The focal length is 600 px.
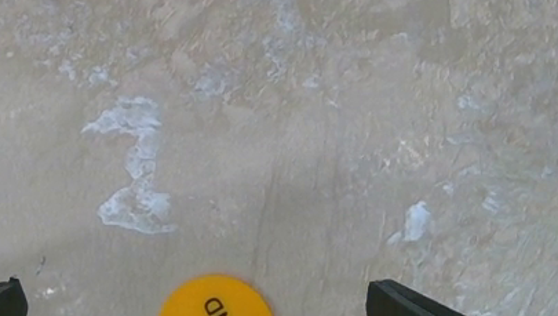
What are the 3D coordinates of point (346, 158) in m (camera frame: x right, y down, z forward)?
(0.026, 0.000, 0.249)

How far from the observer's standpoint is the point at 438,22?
0.834 feet

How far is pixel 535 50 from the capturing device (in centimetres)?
25.3

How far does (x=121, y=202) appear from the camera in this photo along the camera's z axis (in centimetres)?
24.6

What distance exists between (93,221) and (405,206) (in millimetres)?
128

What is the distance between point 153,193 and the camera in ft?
0.809

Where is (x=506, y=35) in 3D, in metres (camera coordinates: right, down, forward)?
(0.091, -0.050, 0.254)

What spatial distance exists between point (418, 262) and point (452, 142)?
50 millimetres

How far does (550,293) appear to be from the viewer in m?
0.244

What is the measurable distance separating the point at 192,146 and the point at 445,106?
0.342ft

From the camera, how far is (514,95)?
0.825 ft

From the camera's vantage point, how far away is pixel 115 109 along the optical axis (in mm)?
250

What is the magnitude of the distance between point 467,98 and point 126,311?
164 millimetres

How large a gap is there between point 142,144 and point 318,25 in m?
0.089

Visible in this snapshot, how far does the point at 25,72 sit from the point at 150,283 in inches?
4.21

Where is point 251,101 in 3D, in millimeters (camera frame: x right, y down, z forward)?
(-12, -24, 251)

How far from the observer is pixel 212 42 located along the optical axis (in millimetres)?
253

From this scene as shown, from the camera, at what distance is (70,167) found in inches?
9.75
